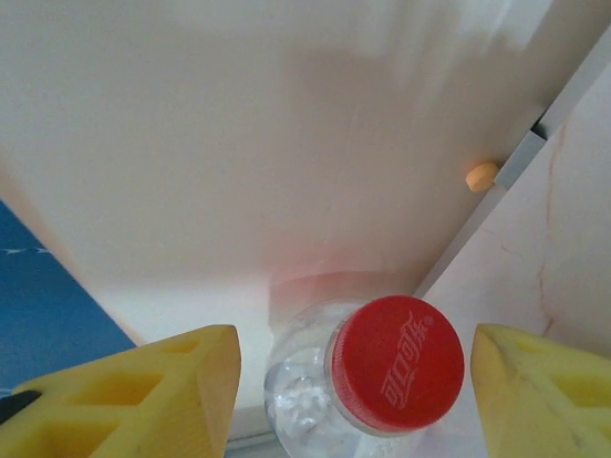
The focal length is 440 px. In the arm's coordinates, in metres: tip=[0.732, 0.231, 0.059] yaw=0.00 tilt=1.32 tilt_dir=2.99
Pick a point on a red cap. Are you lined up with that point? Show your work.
Red cap: at (396, 353)
Spot straight below the gripper: (358, 348)
Gap right in the picture ≈ 0.005 m
Gap up in the picture ≈ 0.001 m
Picture right, in the arm's axes = (cos(yaw), sin(yaw)) = (cos(0.00), sin(0.00)) = (1.000, 0.000)
Picture up, in the arm's axes = (-sin(yaw), cos(yaw)) = (0.000, 1.000)
Move = gap right × picture right + gap up × picture up = 0.005 × (1.000, 0.000) + 0.001 × (0.000, 1.000) = (0.005, 0.001) m
Target = tip + move = (0.732, 0.231) + (0.005, 0.001) = (0.737, 0.232) m
Length of the move = √(0.005² + 0.001²) = 0.005 m
Lined up (within 0.02 m)? 0.005 < 0.02, so yes
